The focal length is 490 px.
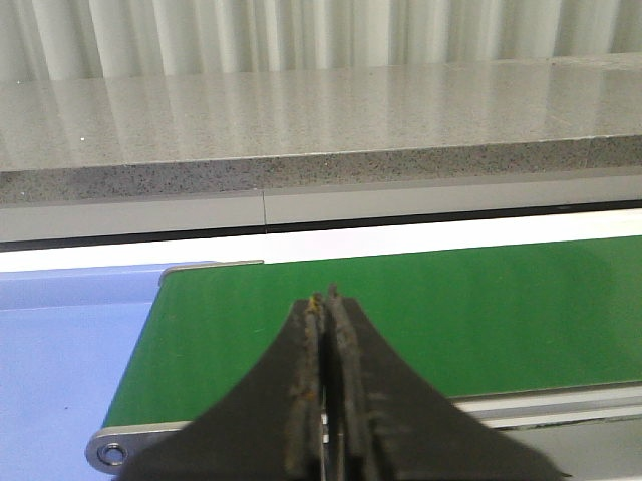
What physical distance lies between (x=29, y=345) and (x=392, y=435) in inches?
17.12

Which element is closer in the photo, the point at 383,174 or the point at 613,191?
the point at 383,174

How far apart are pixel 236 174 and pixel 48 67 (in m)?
0.75

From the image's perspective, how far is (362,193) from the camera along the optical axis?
1.908 feet

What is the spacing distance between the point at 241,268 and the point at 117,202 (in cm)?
25.8

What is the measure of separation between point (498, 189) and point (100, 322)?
1.488 ft

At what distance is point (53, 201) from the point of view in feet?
1.82

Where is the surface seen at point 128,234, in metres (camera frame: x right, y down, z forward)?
(-0.229, 0.020, 0.586)

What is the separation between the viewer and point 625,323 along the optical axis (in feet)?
1.00

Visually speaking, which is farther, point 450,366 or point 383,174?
point 383,174

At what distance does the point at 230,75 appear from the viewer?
1052 millimetres

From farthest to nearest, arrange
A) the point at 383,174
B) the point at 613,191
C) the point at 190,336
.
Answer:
the point at 613,191
the point at 383,174
the point at 190,336

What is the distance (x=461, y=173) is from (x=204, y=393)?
40.3 centimetres

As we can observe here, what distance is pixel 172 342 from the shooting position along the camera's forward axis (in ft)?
1.01

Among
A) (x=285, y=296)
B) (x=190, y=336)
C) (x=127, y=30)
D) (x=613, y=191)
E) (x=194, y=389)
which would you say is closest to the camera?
(x=194, y=389)

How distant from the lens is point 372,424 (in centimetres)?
6.7

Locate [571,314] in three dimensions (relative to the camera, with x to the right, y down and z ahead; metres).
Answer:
(0.158, 0.061, 0.315)

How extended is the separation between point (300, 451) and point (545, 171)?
58.6 cm

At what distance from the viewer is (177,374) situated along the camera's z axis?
0.930ft

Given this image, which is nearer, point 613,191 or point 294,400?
point 294,400

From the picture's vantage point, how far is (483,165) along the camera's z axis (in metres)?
0.57

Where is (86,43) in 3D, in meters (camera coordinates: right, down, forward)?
(-0.505, -0.375, 1.065)

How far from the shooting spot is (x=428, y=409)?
0.07m
